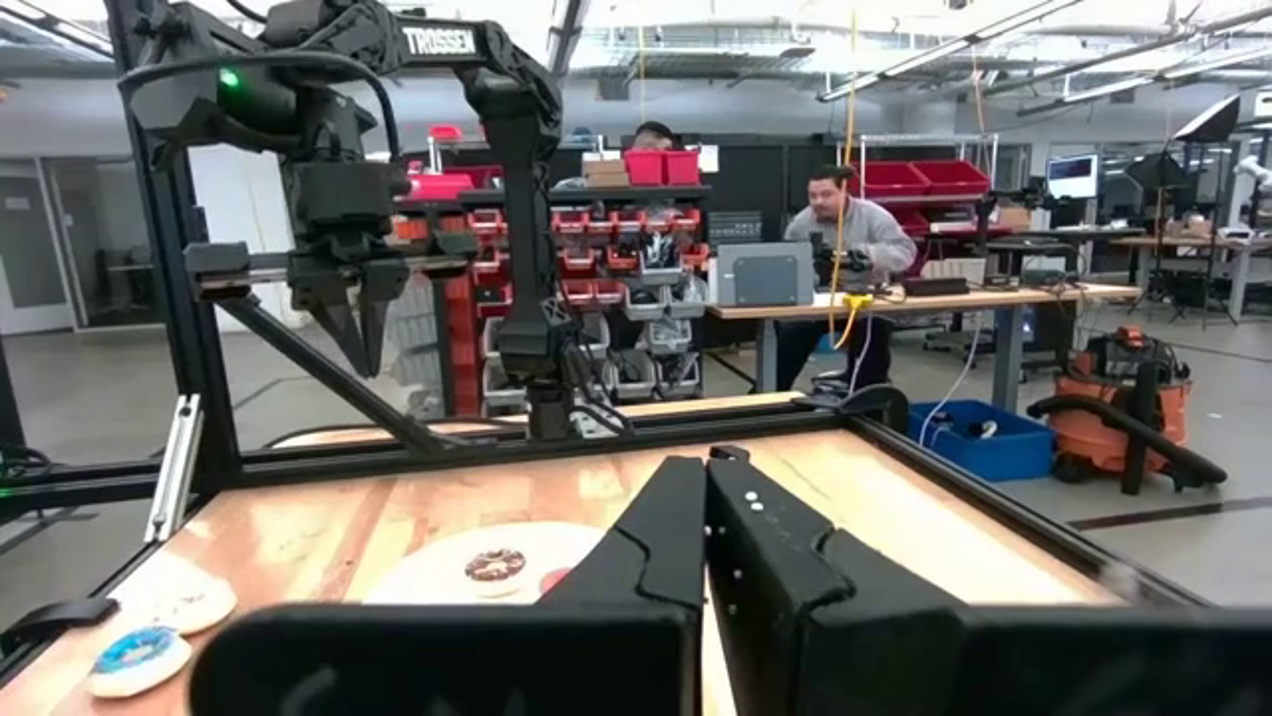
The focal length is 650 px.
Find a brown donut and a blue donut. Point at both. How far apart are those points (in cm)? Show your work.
Brown donut: pixel (497, 565), depth ≈ 47.6 cm
Blue donut: pixel (144, 645), depth ≈ 39.0 cm
Difference across the image ≈ 19.9 cm
Depth difference = 47.6 − 39.0 = 8.6 cm
Distance = √(difference across the image² + depth difference²) = √(19.9² + 8.6²) = 21.7 cm
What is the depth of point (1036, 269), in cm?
311.3
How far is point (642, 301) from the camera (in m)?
2.239
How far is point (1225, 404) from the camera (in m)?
3.160
